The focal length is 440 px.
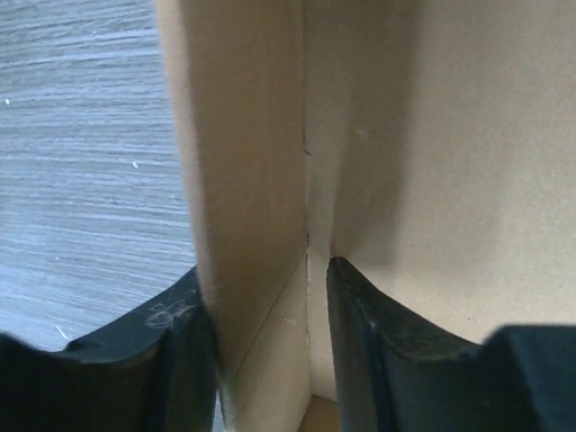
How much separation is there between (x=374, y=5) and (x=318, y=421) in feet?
0.529

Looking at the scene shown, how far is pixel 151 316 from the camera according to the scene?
91 millimetres

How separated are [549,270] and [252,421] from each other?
0.098 metres

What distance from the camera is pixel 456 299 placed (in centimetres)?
14.5

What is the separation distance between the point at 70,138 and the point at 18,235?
8.6cm

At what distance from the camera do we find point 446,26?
0.353 feet

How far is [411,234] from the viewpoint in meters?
0.140

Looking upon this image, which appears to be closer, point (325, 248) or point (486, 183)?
point (486, 183)

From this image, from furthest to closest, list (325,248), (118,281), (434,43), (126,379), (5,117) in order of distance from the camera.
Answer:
1. (118,281)
2. (5,117)
3. (325,248)
4. (434,43)
5. (126,379)

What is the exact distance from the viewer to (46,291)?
9.74 inches

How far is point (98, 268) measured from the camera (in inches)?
8.50

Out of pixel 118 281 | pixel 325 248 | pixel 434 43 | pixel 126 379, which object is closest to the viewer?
pixel 126 379

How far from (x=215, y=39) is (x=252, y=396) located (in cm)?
9.9

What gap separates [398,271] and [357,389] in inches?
2.58

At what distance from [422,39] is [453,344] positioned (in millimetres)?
76

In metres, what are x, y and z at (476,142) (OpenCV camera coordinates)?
(0.051, -0.020, 0.118)

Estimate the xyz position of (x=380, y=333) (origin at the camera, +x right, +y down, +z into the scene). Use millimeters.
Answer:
(17, 22, 81)

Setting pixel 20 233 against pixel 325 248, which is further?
pixel 20 233

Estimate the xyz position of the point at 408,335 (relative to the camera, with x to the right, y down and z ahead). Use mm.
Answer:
(22, 22, 80)

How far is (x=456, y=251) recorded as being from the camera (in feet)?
0.449

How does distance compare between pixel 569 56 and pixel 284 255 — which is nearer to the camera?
pixel 569 56

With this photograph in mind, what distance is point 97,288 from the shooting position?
226 mm

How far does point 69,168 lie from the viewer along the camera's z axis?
187mm
